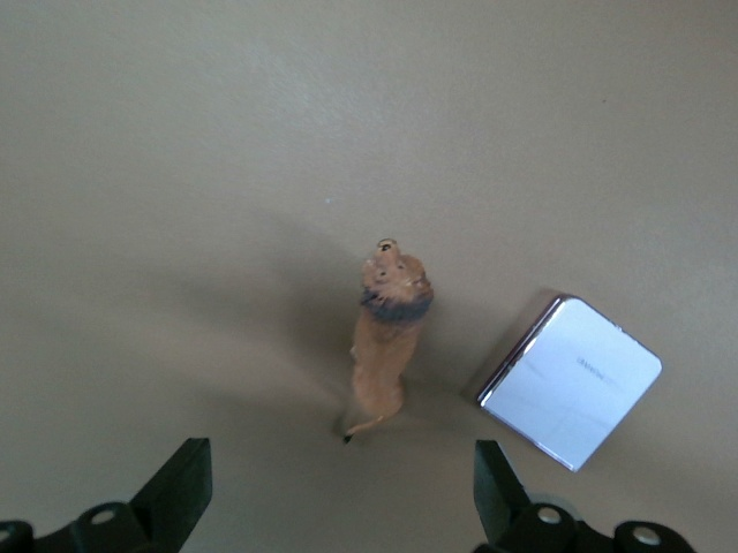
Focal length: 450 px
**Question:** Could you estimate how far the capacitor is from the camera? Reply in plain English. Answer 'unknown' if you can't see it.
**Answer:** unknown

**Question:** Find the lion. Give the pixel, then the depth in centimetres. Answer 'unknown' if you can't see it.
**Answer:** (386,346), 23.7 cm

